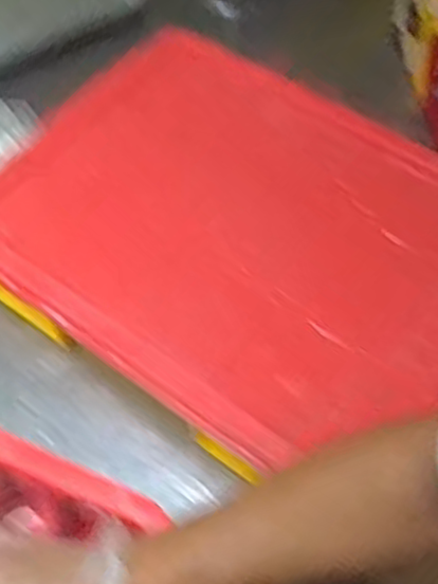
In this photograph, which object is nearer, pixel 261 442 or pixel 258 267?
pixel 261 442

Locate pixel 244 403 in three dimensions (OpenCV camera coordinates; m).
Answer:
(0.020, 0.085, 0.569)

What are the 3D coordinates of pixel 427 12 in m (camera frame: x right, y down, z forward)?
(0.251, -0.336, 0.905)

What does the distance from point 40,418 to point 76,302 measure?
11.7cm

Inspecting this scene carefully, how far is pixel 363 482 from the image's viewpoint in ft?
1.47

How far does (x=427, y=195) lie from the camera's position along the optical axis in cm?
70.5

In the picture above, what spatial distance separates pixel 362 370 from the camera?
601mm

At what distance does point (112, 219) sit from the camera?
0.67m

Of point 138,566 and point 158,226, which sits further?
point 158,226

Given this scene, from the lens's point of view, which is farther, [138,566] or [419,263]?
[419,263]

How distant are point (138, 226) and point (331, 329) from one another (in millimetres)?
196

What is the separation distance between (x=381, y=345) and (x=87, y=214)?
284mm

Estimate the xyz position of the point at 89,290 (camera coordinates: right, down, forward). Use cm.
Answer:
(-10.9, -0.1, 62.1)

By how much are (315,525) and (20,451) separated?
233 millimetres

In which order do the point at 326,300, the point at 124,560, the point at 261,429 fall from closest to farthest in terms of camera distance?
the point at 124,560 < the point at 261,429 < the point at 326,300

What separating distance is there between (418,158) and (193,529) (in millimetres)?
430

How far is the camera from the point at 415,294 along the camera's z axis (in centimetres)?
64.7

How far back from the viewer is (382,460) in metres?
0.45

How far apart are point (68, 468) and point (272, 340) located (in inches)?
7.55

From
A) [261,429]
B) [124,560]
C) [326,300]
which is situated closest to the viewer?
[124,560]

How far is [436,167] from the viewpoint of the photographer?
0.72 meters

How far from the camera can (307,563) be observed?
0.45m

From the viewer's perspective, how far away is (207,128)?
0.74m
